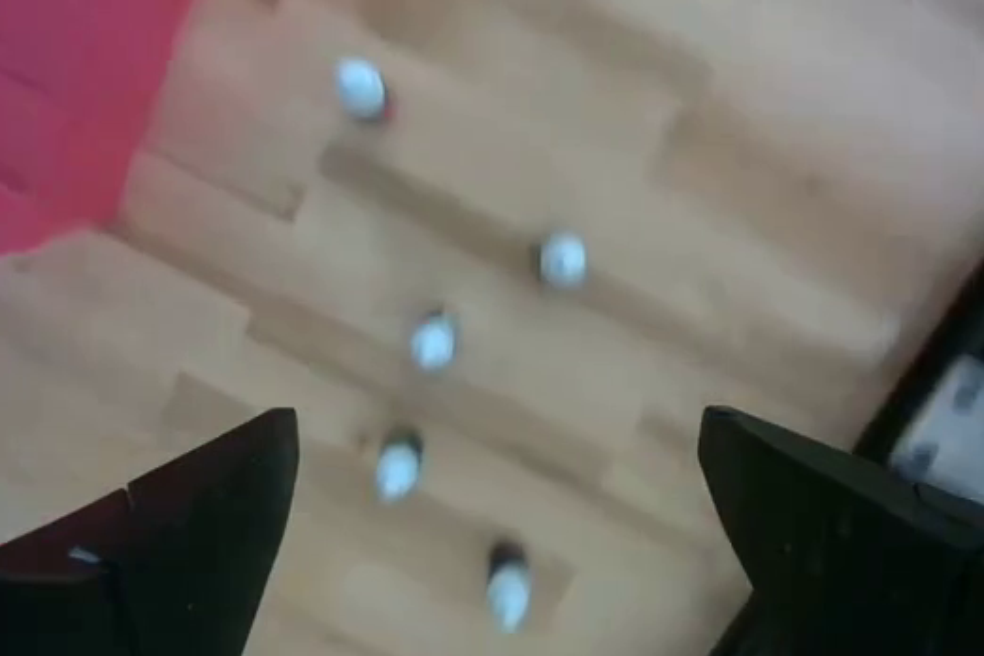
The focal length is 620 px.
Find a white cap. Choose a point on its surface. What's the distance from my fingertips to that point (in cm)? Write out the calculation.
Where the fingertips would meet: at (516, 445), depth ≈ 10.9 cm
White cap: at (357, 76), depth ≈ 22.4 cm
Ahead = object depth − fingertip depth = 22.4 − 10.9 = 11.5 cm
Right of the fingertips ≈ -4.7 cm
Down from the fingertips ≈ -11.5 cm
Distance = √(ahead² + right² + down²) = √(11.5² + (-4.7)² + (-11.5)²) = 16.9 cm
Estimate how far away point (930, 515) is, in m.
0.07
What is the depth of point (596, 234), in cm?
27.1
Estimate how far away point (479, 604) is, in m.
0.31
